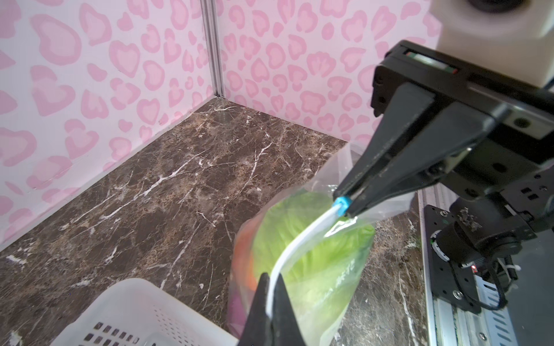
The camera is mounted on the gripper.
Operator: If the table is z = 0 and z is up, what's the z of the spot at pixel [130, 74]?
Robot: It's 151 millimetres up.
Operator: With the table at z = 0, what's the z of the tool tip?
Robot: The drop is 267 millimetres.
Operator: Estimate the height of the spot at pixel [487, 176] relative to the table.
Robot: It's 288 millimetres up.
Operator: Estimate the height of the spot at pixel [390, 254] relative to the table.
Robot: Its height is 0 millimetres.
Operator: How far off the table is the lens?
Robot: The camera is at 371 millimetres.
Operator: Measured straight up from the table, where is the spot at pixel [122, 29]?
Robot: It's 236 millimetres up.
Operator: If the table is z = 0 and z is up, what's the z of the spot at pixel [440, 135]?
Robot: Its height is 313 millimetres.
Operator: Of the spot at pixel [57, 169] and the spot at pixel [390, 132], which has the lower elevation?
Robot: The spot at pixel [57, 169] is lower.
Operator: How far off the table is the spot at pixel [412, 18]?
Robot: Its height is 288 millimetres.
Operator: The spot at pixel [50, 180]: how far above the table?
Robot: Its height is 33 millimetres.
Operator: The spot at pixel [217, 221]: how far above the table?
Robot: It's 0 millimetres up.
